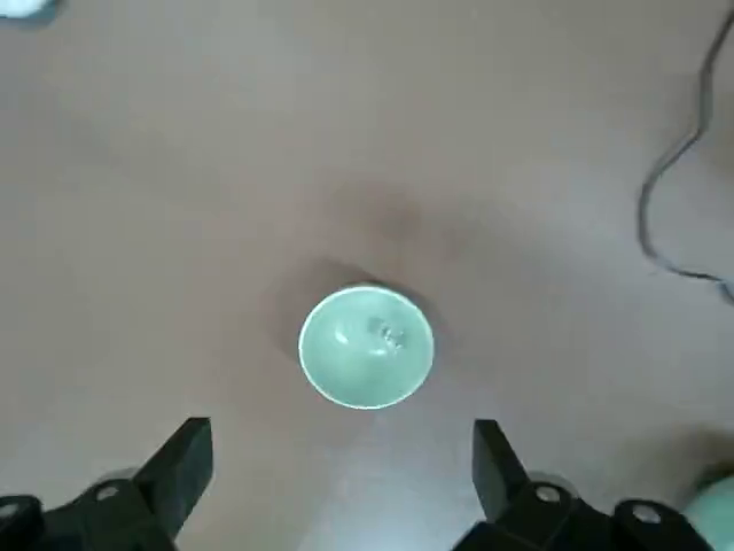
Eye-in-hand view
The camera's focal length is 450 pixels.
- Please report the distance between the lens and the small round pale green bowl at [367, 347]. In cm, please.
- 44.5 centimeters
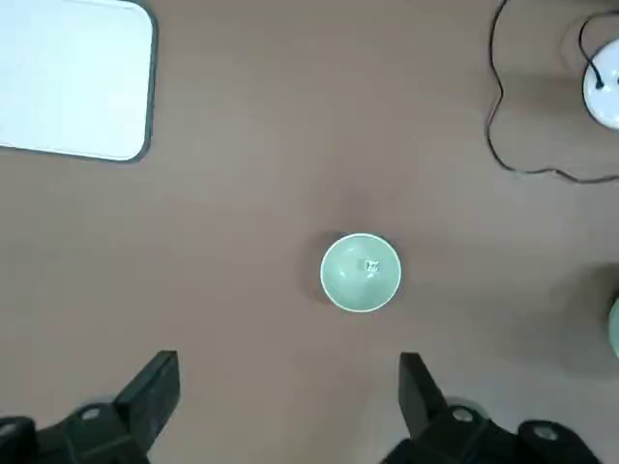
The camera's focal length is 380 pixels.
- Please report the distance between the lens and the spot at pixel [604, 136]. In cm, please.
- 58.7 centimeters
